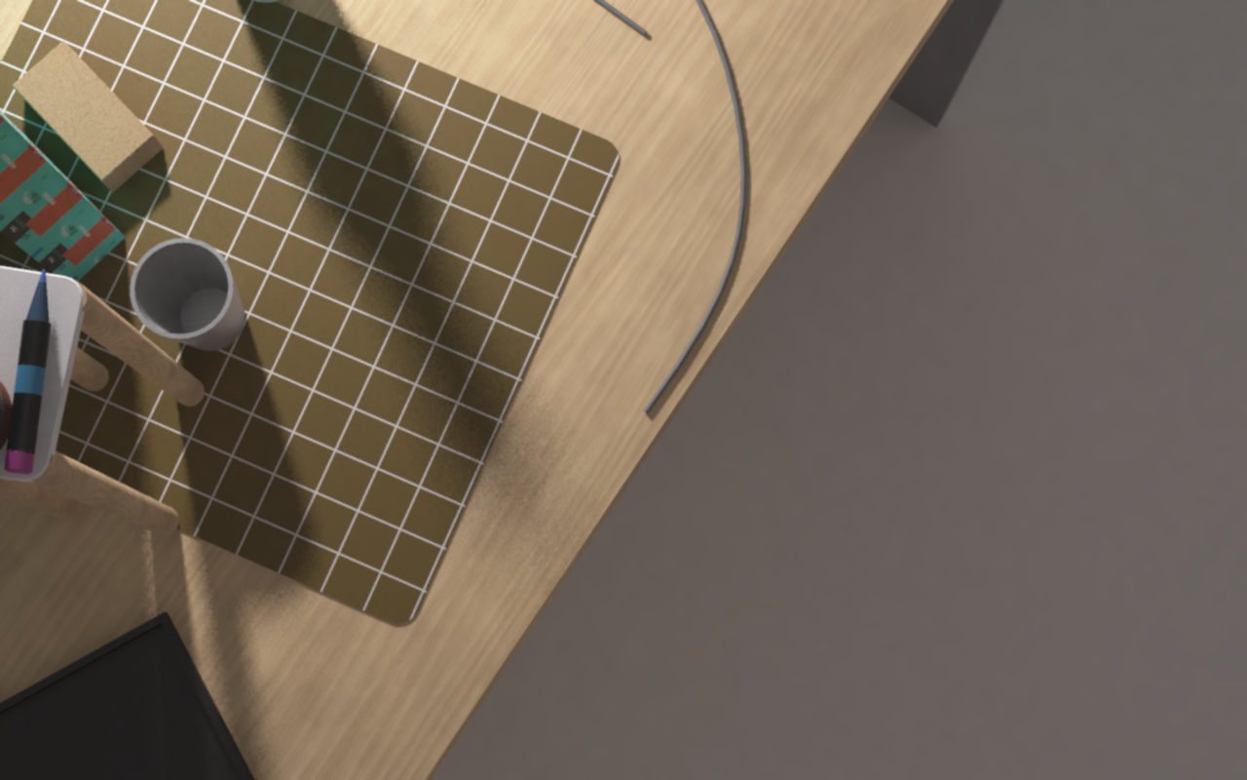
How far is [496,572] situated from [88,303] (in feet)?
1.242

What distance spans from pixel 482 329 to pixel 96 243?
269 millimetres

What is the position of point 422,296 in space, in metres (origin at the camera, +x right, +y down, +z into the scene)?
(-0.140, -0.065, 1.358)

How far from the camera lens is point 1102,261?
7.332 feet

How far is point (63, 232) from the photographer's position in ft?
4.198

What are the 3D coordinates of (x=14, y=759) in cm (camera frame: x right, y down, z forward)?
(-40.6, 24.6, 130.3)

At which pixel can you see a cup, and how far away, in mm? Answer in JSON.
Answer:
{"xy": [188, 294], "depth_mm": 1351}

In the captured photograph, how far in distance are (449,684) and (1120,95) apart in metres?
1.298

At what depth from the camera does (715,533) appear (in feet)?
7.158

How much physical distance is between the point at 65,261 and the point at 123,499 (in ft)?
0.704

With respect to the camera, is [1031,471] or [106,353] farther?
[1031,471]

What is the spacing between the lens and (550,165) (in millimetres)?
1374

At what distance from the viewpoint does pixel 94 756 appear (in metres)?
1.303

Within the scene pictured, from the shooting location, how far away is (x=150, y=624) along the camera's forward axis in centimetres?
131.1

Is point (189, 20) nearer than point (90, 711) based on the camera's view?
No

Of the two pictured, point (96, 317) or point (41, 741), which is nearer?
point (96, 317)

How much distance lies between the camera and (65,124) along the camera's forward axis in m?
1.349

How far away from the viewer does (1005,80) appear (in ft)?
7.454
